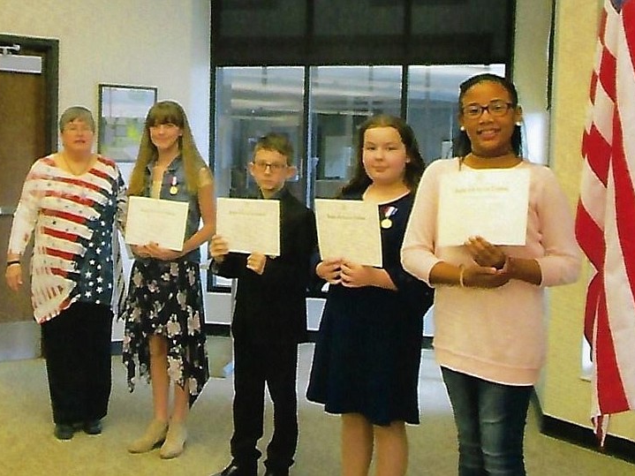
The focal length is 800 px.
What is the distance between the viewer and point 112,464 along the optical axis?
324 centimetres

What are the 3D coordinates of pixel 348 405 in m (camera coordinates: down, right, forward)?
(0.51, 0.09, 2.45)

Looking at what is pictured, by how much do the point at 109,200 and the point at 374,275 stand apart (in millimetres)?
1703

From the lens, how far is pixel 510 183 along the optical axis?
1860 millimetres

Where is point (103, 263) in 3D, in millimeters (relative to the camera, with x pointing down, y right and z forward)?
(116, -966, 3637)

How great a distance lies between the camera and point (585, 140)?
7.02 ft

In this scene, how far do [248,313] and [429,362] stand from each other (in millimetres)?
2795

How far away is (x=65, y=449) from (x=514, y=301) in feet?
7.48

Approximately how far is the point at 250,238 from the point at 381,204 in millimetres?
538

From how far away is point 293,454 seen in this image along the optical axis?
2997 mm

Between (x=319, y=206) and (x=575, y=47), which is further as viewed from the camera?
(x=575, y=47)

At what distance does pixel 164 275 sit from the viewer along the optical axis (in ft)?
10.7

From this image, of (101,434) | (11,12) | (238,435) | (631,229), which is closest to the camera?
(631,229)

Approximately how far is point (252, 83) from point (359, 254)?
4157 millimetres

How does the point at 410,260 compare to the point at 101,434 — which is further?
the point at 101,434

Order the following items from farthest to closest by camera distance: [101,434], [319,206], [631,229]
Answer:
[101,434], [319,206], [631,229]

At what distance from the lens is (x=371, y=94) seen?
19.9 ft

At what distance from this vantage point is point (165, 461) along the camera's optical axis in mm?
3275

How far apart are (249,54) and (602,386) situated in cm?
467

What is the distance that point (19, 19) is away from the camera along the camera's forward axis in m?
5.02

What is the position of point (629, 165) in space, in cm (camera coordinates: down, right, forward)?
(-16, 71, 182)

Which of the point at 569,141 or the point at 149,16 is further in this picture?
the point at 149,16

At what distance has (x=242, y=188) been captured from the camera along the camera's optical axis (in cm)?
623
